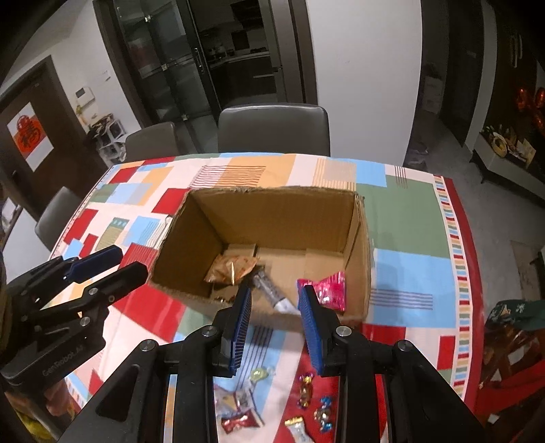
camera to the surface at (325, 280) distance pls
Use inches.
Around 11.7 inches.
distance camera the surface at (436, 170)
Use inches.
Around 55.7 inches.
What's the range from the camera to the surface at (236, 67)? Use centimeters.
Around 243.6 centimeters.
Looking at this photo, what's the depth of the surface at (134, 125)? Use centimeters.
Around 145.6 centimeters.
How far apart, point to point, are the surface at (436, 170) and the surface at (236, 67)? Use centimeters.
Around 303.2 centimeters.
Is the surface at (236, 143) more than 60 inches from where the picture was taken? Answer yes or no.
No.
